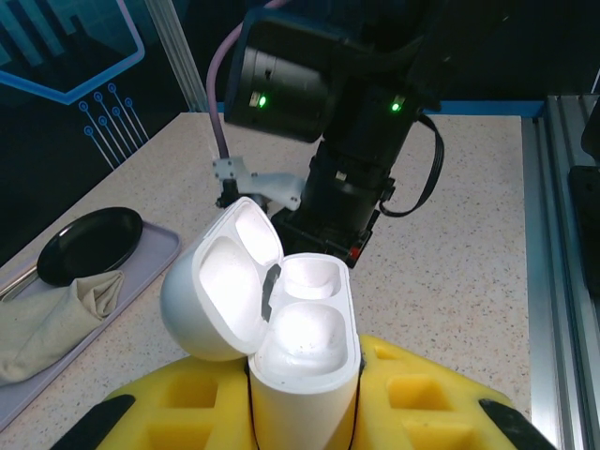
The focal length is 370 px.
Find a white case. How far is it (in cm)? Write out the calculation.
Location: (228, 308)
Edges: (206, 233), (353, 420)
Size in the image = √((353 − 206)² + (420 − 233)²) = 238 px
Real size ≈ 4.4 cm
Distance from the camera = focal length × real size ÷ size in the image = 370 × 4.4 ÷ 238 = 6.8 cm
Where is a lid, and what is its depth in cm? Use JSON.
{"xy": [236, 269], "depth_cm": 7.5}
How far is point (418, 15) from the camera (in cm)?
19.0
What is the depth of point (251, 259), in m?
0.08
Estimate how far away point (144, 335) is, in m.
0.41
